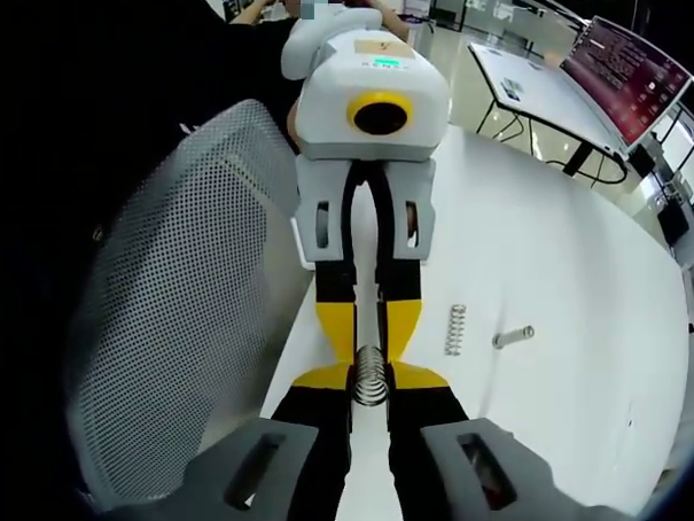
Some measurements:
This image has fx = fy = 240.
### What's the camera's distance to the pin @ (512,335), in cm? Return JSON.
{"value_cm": 18}

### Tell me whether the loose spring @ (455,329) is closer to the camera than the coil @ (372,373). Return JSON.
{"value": false}

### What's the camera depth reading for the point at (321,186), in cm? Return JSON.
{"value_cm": 13}

